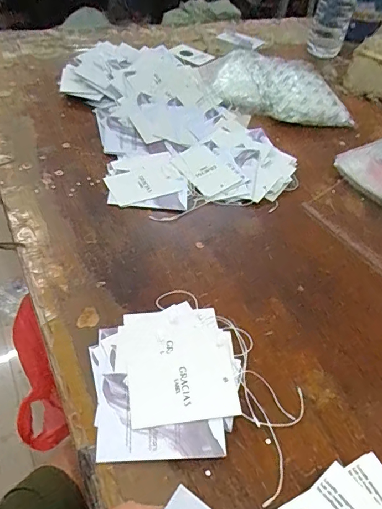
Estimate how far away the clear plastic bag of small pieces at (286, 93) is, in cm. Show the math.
Endpoints: (199, 72), (342, 102)
Physical span ~ 26.4 cm
Span in the image = sqrt((342 - 199)**2 + (102 - 72)**2) = 146 px
Focal length ~ 430 px
Depth = focal length * physical span / span in the image = 430 * 26.4 / 146 = 77.8 cm
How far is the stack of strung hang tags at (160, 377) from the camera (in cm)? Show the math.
Endpoints: (173, 304), (172, 460)
Physical span ~ 13.6 cm
Span in the image = sqrt((173 - 172)**2 + (460 - 304)**2) = 156 px
Depth = focal length * physical span / span in the image = 430 * 13.6 / 156 = 37.5 cm
